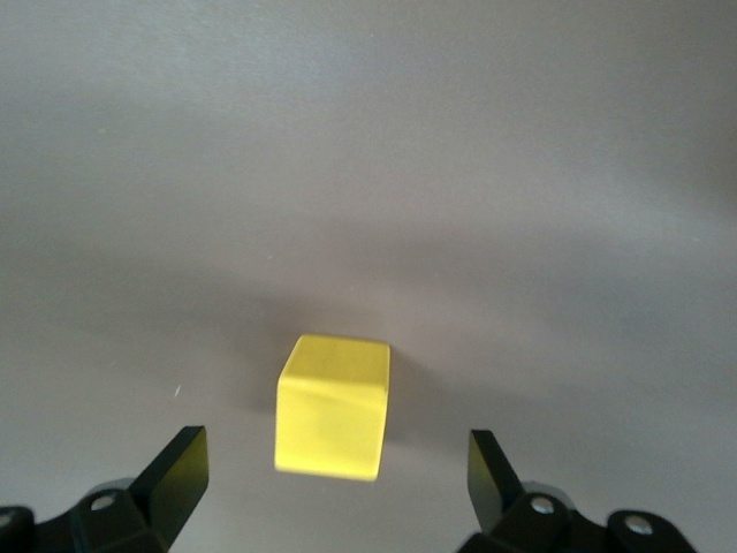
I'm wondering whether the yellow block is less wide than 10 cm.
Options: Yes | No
Yes
